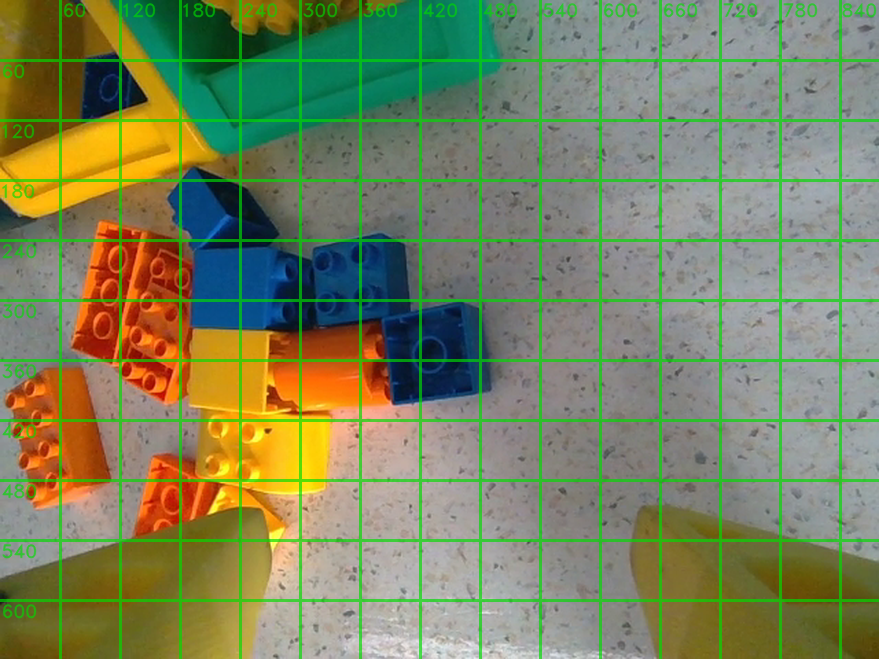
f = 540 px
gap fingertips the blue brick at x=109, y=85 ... 10.6 inches.
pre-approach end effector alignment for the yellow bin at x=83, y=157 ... Left 6.3 inches, up 1.5 inches.
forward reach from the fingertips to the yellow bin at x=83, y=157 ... 6.8 inches.
